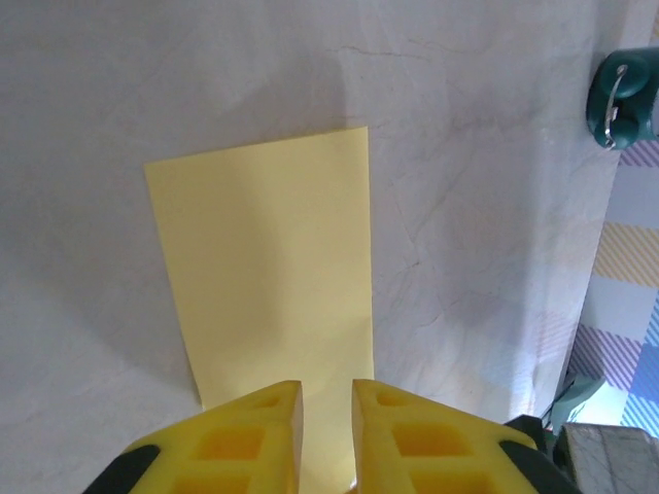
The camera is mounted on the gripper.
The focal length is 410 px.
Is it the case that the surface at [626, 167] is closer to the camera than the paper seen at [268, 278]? Nope
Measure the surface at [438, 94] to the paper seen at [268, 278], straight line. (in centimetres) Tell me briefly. Around 13.7 cm, point to point.
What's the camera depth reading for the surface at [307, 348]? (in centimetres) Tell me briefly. The surface at [307, 348] sits about 18.8 cm away.
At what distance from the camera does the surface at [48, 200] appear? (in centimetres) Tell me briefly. 10.4 cm.
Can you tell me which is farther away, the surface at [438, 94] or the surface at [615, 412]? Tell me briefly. The surface at [615, 412] sits farther back.
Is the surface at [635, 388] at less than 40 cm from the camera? Nope
